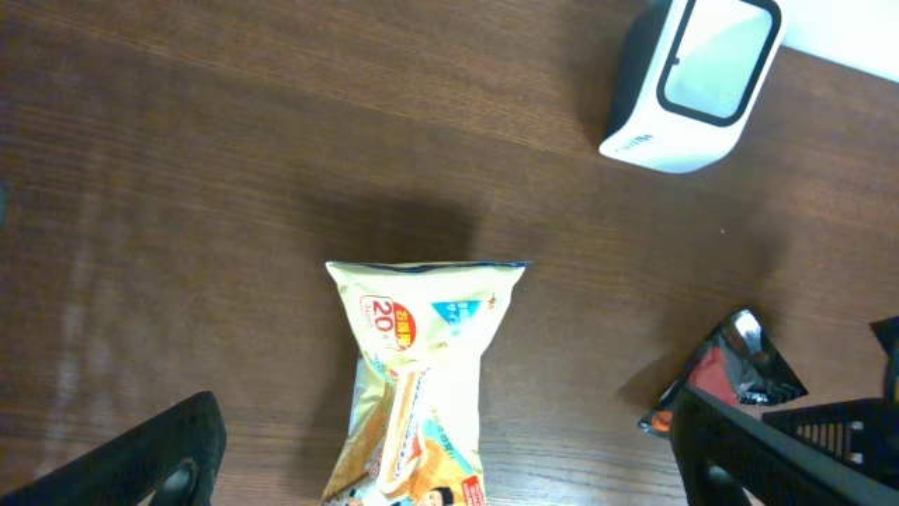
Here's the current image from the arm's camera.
L/R of the yellow snack bag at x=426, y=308 w.r.t. gripper: Left
the yellow snack bag depth along approach from the gripper tips: 17 centimetres
